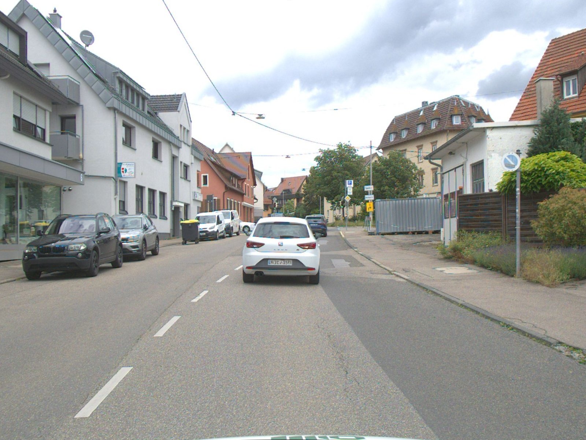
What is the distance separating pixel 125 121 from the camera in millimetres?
33786

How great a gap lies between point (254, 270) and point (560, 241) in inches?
303

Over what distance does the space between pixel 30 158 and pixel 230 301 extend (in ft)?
42.4

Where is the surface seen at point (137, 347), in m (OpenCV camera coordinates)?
(-1.83, 1.42, 6.95)

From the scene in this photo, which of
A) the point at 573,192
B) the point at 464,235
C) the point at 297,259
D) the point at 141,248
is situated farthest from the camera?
the point at 141,248

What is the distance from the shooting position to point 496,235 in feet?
56.7

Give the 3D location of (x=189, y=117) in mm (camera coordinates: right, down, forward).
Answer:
(-8485, -8049, 48585)

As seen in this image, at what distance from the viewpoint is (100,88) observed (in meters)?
31.4

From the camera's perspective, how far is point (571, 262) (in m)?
12.7

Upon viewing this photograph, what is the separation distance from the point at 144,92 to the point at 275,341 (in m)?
34.5

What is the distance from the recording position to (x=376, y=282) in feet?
45.4

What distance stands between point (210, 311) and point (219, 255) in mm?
13353

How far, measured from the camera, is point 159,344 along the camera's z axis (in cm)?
698

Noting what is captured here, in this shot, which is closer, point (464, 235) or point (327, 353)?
point (327, 353)

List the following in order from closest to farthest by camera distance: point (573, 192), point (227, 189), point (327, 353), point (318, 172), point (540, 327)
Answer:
point (327, 353), point (540, 327), point (573, 192), point (227, 189), point (318, 172)

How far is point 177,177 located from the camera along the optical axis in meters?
45.1

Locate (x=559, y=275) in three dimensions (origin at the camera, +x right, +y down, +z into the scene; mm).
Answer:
(5546, 1108, 12367)

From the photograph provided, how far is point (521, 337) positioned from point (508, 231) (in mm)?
10524

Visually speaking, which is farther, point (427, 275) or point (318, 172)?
point (318, 172)

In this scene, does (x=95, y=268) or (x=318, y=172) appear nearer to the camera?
(x=95, y=268)

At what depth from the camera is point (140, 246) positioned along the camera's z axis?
20.8m

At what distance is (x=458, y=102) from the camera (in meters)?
76.5

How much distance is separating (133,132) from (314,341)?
30595 millimetres
